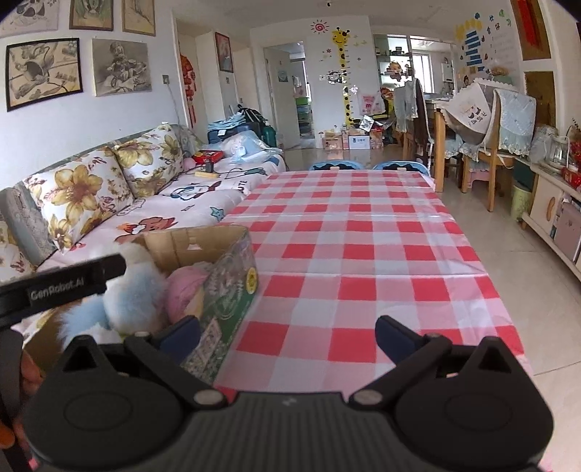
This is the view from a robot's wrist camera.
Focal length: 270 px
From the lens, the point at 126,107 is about 137.1 centimeters away.
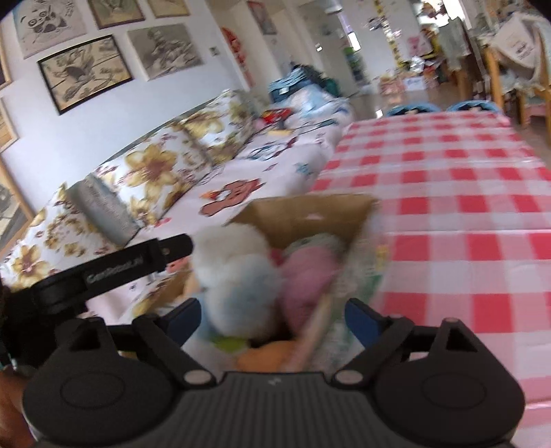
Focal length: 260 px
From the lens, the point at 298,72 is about 168.3 centimeters away.
